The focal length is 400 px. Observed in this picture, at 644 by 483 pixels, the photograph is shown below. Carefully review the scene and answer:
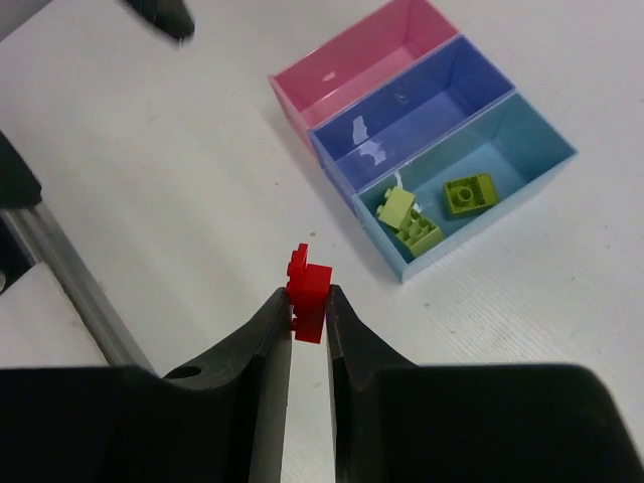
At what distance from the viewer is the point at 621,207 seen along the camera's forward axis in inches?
14.09

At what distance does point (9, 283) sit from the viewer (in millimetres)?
440

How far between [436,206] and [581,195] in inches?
5.24

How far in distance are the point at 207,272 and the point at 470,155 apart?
289 millimetres

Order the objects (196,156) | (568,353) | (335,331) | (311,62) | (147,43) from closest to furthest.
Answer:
1. (335,331)
2. (568,353)
3. (311,62)
4. (196,156)
5. (147,43)

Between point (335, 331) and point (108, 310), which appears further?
point (108, 310)

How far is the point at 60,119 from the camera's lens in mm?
498

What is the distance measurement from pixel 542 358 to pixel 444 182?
0.572ft

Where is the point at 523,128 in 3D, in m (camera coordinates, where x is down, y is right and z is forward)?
(-0.105, 0.181, 0.357)

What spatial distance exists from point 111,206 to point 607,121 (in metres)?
0.53

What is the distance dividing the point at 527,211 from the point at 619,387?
0.16 metres

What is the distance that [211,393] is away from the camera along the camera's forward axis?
4.4 cm

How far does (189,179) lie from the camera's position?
0.44 metres

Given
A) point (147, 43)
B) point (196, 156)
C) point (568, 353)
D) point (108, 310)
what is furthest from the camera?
point (147, 43)

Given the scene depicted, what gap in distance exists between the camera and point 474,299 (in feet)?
1.18

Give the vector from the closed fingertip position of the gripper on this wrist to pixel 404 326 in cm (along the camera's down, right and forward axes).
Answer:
(5.6, 7.8, 21.3)

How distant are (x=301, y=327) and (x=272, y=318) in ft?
0.13

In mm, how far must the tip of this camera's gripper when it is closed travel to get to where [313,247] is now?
249

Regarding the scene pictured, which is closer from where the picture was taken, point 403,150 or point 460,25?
point 403,150

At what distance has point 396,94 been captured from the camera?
372 mm

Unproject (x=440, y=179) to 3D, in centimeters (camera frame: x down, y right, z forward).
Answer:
(-6.3, 11.4, 38.9)

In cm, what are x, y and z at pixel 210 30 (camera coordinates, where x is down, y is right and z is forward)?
(-26.8, -14.2, 49.4)

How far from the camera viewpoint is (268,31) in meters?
0.48

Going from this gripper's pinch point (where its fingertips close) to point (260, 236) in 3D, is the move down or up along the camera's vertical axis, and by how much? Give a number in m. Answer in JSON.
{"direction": "up", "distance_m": 0.027}

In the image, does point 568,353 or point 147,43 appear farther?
point 147,43

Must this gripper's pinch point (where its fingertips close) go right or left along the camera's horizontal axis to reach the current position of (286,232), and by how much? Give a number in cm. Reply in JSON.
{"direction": "left", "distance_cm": 3.3}

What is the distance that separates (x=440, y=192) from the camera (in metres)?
0.39
